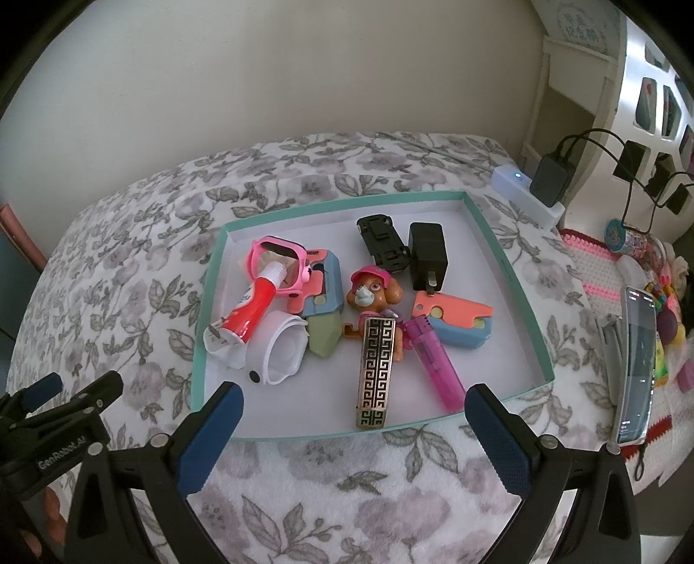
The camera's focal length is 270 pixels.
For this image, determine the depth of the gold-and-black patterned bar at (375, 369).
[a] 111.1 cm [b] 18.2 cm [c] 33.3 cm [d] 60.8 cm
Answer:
b
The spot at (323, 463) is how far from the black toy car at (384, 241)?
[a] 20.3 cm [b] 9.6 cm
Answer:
a
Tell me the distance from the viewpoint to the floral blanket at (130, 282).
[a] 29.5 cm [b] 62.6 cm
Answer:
a
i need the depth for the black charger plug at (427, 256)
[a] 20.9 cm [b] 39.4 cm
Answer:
a
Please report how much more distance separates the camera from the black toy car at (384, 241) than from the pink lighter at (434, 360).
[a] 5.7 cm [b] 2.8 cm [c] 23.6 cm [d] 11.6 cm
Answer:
a
